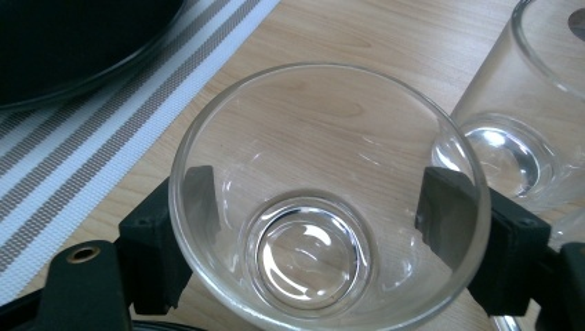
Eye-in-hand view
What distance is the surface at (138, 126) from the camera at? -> Its depth is about 7.2 in.
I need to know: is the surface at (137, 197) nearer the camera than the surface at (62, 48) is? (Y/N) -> Y
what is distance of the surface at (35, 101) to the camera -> I'd estimate 6.2 in.
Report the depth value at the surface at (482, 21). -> I'd estimate 9.3 in.
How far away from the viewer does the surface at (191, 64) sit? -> Somewhere near 8.3 in.
